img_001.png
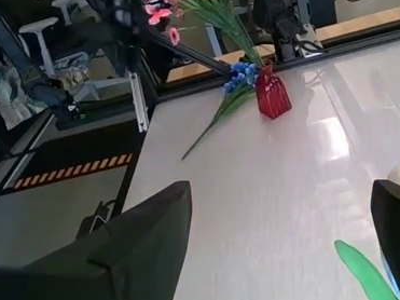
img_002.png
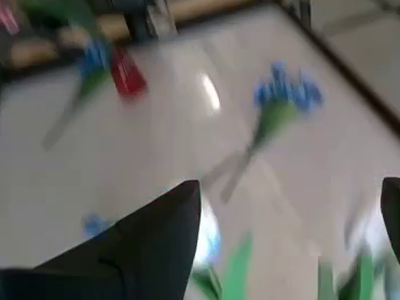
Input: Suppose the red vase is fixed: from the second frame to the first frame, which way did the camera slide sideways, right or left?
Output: Left.
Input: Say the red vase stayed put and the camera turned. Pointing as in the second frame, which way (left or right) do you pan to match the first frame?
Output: Left.
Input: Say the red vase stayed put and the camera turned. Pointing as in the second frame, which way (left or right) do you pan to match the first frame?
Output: Left.
